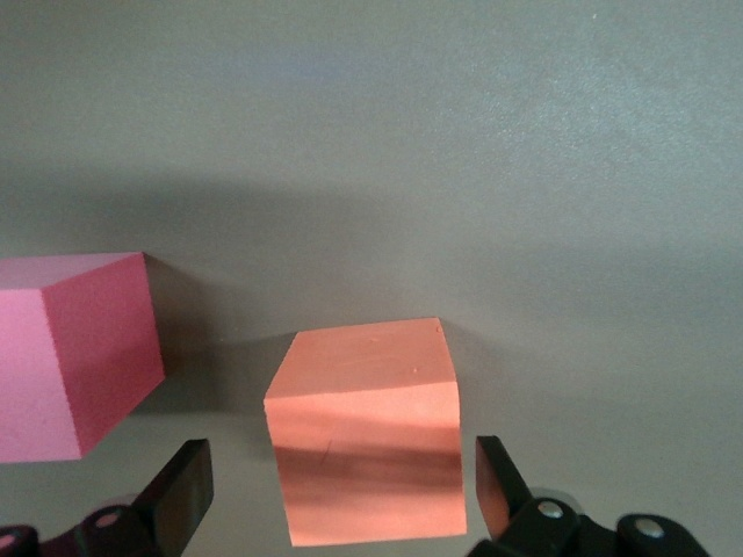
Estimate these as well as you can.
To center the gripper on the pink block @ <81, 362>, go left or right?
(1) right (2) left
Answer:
(2)
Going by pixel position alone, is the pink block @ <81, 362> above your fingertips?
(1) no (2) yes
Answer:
(2)
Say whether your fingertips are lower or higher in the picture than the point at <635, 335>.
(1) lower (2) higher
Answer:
(1)
